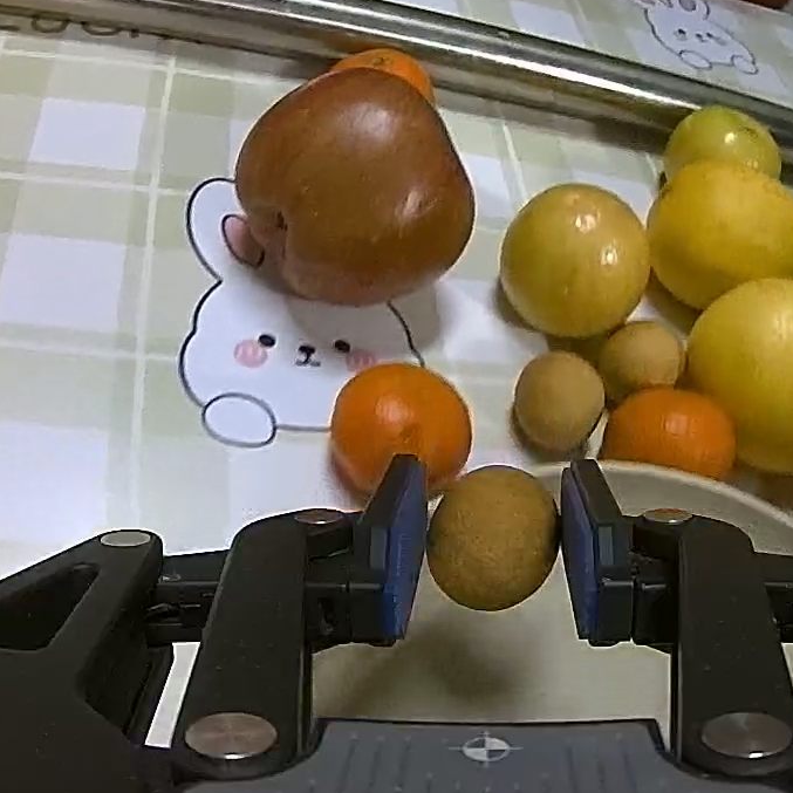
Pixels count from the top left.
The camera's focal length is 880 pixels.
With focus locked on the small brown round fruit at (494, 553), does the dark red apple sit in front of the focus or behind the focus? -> Behind the focus.
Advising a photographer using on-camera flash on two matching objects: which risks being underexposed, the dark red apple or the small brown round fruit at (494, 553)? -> The dark red apple.
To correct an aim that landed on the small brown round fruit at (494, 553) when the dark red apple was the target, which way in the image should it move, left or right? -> Left.
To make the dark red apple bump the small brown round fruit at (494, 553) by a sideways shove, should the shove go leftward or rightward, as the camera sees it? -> Rightward.
